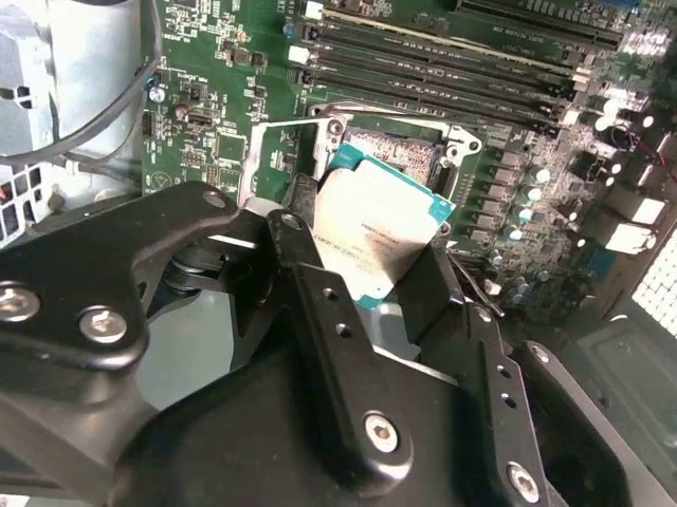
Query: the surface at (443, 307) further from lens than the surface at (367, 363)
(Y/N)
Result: Y.
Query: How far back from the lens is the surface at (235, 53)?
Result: 22 cm.
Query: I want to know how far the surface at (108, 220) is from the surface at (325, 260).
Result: 8 cm.
